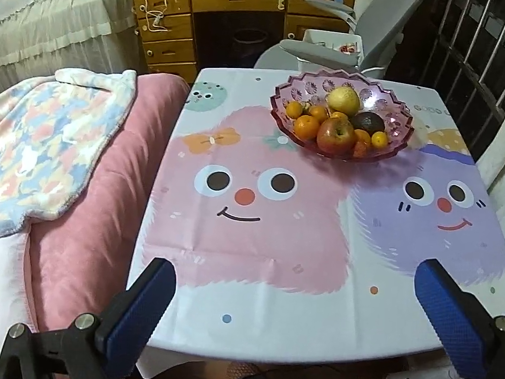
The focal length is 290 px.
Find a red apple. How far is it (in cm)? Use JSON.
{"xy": [335, 135], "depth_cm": 45.8}
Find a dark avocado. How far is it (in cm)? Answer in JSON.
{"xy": [368, 121], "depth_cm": 51.7}
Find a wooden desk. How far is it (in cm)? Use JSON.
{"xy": [238, 1], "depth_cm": 120.3}
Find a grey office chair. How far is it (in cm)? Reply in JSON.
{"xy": [386, 15], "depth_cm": 79.7}
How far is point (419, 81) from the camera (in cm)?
111.7
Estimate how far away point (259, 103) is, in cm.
62.1
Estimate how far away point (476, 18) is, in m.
0.671
